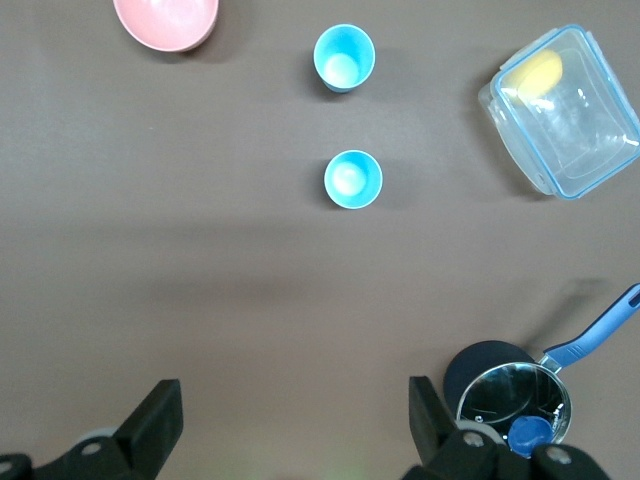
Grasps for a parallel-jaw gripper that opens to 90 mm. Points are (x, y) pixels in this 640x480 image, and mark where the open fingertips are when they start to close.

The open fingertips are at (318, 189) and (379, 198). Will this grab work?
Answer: Yes

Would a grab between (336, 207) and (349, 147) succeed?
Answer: Yes

